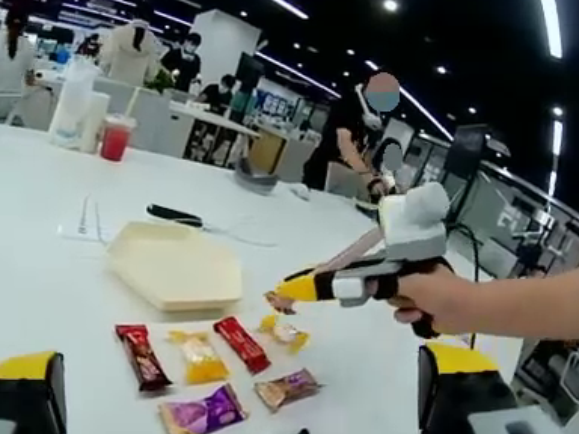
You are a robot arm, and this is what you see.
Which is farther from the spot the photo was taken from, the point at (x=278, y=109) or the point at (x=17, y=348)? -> The point at (x=278, y=109).
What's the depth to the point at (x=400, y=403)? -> Approximately 15.2 in.
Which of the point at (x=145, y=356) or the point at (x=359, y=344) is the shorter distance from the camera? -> The point at (x=145, y=356).
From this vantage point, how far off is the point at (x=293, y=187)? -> Approximately 54.8 in.
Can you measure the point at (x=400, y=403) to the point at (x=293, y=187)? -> Approximately 43.0 in.
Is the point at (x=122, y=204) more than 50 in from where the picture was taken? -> Nope.
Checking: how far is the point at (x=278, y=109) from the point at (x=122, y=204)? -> Approximately 217.1 in.
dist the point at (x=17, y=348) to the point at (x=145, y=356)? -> Approximately 5.4 in.
